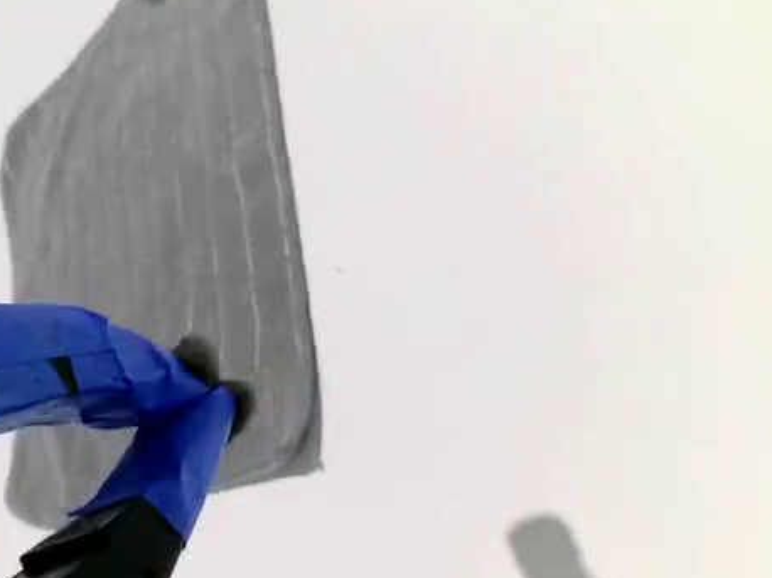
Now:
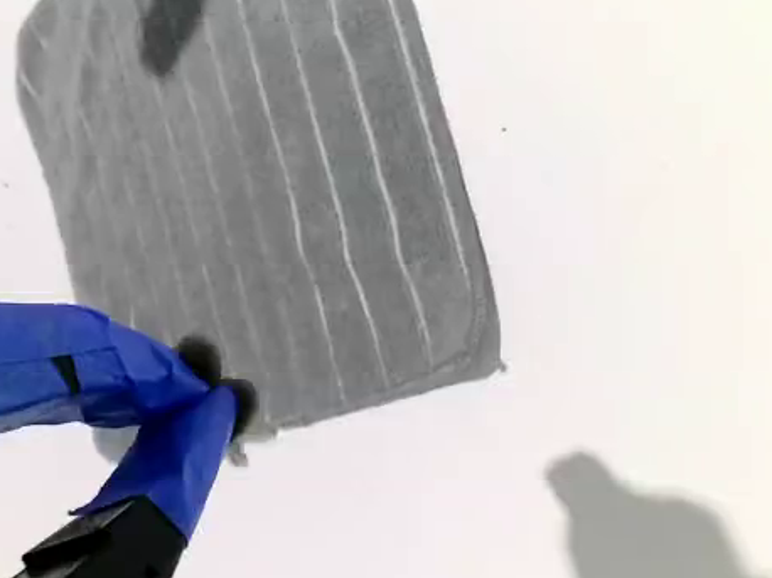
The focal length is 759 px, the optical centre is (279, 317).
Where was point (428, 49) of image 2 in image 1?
[295, 198]
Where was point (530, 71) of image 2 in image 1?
[356, 228]
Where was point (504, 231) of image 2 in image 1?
[327, 352]
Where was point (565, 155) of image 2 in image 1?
[372, 298]
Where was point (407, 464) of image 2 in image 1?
[240, 539]
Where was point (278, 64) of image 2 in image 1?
[194, 189]
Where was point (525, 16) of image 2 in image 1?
[356, 185]
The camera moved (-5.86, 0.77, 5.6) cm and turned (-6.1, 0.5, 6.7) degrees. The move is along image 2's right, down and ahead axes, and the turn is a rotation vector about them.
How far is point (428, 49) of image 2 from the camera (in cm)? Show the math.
Same point in image 1: (295, 198)
Lens distortion: small
Without the rotation = (295, 198) rotated by (6.1, -0.5, -6.7) degrees = (270, 113)
Parallax in x = 270 - 428 = -158 px
Pixels from centre = 270 - 279 = -9 px
Depth = (focal length × move right - pixels from centre × move ahead) / parallax = (759 × (-5.86) - (-9) × 5.6) / (-158) = (-4447.74 - (-50.4)) / (-158) = -4397.34 / (-158) = 27.8 cm
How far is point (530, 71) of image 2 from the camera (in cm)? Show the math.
Same point in image 1: (356, 228)
Lens distortion: small
Without the rotation = (356, 228) rotated by (6.1, -0.5, -6.7) degrees = (335, 137)
Parallax in x = 335 - 530 = -195 px
Pixels from centre = 335 - 279 = 56 px
Depth = (focal length × move right - pixels from centre × move ahead) / parallax = (759 × (-5.86) - 56 × 5.6) / (-195) = (-4447.74 - 313.6) / (-195) = -4761.34 / (-195) = 24.4 cm
